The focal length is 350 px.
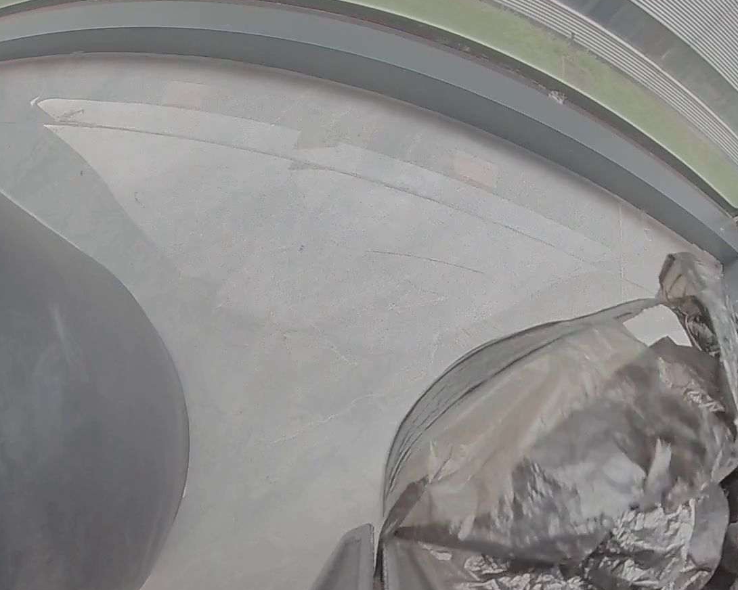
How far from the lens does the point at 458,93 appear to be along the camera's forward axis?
35.3 centimetres

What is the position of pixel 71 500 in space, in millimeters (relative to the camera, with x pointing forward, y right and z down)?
(90, -111, 71)

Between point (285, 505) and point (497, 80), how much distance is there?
0.489 m

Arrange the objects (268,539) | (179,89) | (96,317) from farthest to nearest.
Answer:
1. (179,89)
2. (268,539)
3. (96,317)

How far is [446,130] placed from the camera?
0.381m

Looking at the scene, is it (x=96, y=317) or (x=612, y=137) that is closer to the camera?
(x=96, y=317)

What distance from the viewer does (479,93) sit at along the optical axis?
1.140 feet

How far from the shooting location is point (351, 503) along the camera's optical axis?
0.268 metres

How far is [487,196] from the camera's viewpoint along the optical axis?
1.205ft

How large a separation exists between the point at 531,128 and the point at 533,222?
110mm

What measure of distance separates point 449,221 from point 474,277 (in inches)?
2.45

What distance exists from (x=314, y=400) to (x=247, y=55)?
38.1 centimetres

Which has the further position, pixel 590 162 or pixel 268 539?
pixel 590 162

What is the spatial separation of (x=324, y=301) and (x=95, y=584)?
257mm

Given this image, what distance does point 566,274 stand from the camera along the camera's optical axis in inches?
14.26

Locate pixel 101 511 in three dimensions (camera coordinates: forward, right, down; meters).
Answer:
(0.106, -0.114, 0.086)

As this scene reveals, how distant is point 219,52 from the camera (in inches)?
13.70

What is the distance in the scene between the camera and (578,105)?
37.9 centimetres

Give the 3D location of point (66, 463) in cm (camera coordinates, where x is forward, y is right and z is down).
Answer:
(9.3, -11.2, 5.7)

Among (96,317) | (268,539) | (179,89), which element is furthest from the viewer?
(179,89)

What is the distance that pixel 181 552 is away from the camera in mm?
231

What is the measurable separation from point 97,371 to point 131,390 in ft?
0.107
